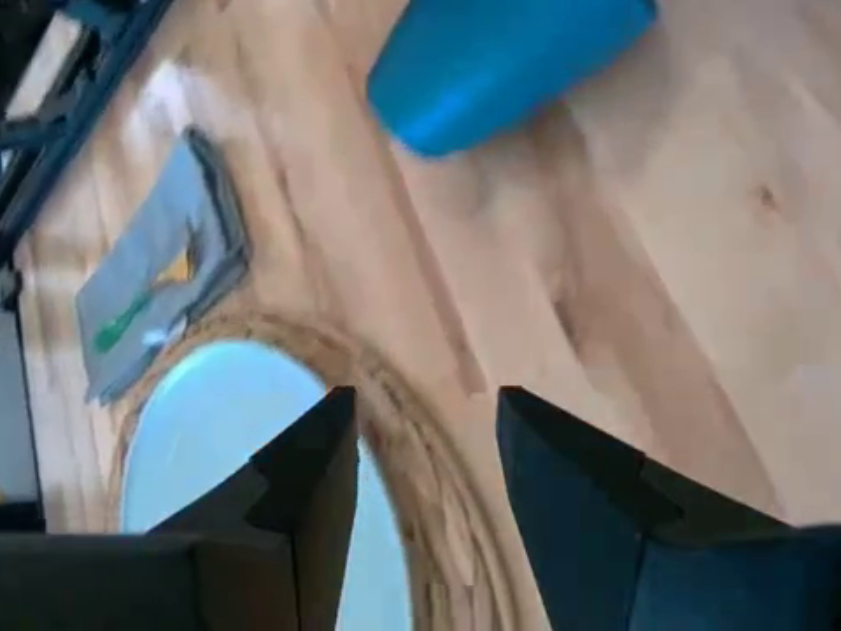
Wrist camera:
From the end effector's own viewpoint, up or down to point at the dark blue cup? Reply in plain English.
It's up.
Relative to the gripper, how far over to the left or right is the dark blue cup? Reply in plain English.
About 2.9 centimetres to the right, I think.
